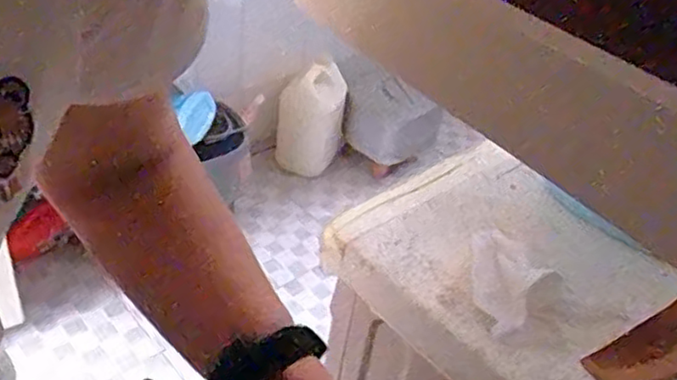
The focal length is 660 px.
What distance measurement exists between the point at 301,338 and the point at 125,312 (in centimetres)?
131.8

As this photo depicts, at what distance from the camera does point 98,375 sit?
4.907ft

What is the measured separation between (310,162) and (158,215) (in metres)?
1.732

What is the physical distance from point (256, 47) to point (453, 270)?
5.052ft

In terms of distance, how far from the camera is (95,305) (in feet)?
5.286

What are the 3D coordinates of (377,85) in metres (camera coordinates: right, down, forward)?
(0.128, -0.343, 2.149)

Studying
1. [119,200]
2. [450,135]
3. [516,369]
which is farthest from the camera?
[450,135]

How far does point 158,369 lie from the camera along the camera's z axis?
4.911 feet

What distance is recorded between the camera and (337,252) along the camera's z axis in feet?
2.014

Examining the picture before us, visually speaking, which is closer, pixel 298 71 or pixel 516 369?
pixel 516 369

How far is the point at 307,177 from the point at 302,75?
36.8 centimetres

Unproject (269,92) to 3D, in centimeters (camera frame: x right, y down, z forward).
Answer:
(-21.3, -30.1, 202.9)

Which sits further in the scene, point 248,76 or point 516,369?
point 248,76

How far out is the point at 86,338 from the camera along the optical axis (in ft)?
5.088

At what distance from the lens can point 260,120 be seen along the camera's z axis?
209.5cm

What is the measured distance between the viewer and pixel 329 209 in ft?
7.071

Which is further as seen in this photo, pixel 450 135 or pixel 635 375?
pixel 450 135

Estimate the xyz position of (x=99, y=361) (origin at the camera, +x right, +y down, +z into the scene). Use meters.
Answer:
(-0.546, 0.393, 1.520)

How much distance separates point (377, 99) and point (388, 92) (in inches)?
1.85

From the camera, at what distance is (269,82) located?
6.636ft

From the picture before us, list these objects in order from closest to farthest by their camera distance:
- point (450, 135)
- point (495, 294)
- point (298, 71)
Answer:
point (495, 294) → point (298, 71) → point (450, 135)

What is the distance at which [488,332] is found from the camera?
0.536 meters

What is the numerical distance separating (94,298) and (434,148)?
126.1cm
